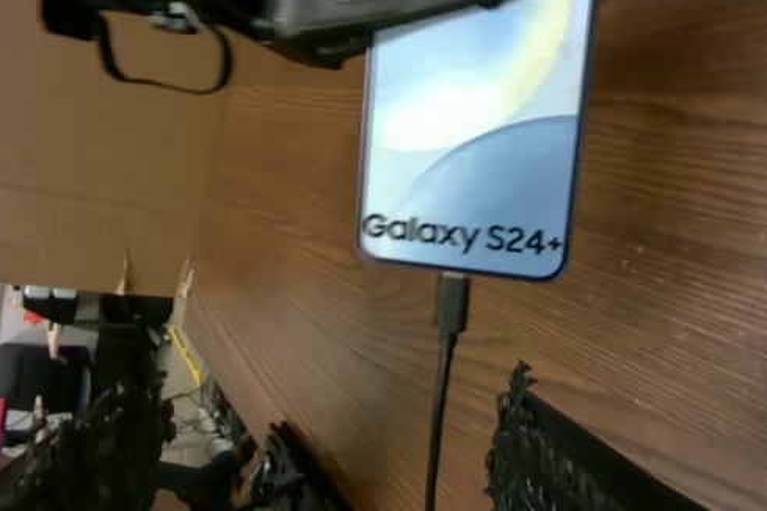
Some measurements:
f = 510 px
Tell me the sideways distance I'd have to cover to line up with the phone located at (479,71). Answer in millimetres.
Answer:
Right 50 mm.
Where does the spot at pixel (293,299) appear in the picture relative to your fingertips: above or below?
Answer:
Above.
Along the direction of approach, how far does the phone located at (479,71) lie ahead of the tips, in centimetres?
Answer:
11.0 cm.
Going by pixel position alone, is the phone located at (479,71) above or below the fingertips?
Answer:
Above.
